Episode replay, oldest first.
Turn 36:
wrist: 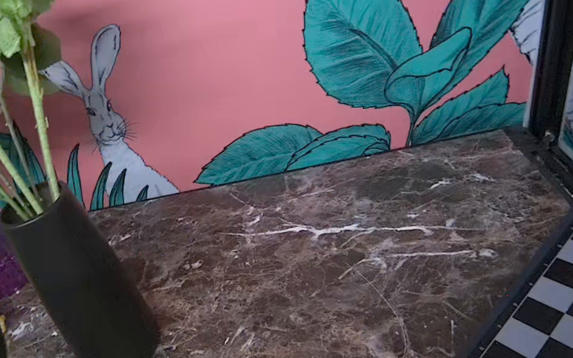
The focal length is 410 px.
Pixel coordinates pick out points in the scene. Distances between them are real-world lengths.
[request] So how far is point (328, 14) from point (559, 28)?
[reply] Straight line: 29.4 centimetres.
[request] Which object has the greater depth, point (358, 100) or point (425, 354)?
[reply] The farther one is point (358, 100).
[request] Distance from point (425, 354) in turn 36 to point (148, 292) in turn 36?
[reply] I'd say 33.7 centimetres.
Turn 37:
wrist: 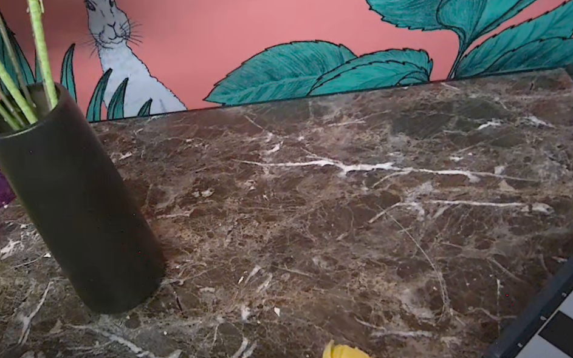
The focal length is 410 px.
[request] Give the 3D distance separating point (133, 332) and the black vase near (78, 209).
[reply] 14.4 centimetres or so.
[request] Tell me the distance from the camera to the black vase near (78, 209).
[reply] The camera is 30.6 centimetres from the black vase near (78, 209).
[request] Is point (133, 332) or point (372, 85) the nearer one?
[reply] Point (133, 332) is nearer the lens.
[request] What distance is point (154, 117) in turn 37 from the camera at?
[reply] It's about 63.0 centimetres away.
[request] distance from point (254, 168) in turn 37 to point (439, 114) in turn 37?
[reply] Around 24.4 centimetres, point to point.
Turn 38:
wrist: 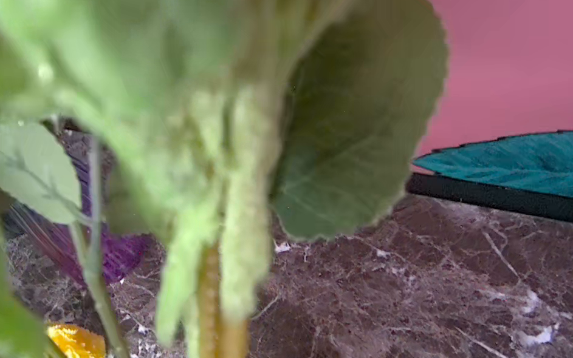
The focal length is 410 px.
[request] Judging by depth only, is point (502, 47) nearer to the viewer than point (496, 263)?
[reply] Yes.
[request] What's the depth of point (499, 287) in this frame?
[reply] It's 38.9 centimetres away.
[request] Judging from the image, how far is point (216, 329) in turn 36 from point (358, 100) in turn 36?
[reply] I get 39.8 centimetres.
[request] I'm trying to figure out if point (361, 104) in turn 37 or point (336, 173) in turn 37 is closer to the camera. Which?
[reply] Point (336, 173) in turn 37, it seems.
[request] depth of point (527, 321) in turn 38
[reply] It's roughly 37.4 centimetres from the lens.
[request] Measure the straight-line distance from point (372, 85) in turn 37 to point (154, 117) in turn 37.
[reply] About 34.1 centimetres apart.
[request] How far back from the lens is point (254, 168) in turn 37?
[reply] Looks like 52.7 centimetres.
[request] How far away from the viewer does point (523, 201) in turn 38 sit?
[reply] Depth: 44.0 centimetres.
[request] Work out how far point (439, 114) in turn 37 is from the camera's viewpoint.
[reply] Maybe 56.5 centimetres.
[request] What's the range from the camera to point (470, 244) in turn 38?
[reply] I'd say 41.1 centimetres.
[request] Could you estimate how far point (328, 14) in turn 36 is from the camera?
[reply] I'd estimate 60.6 centimetres.
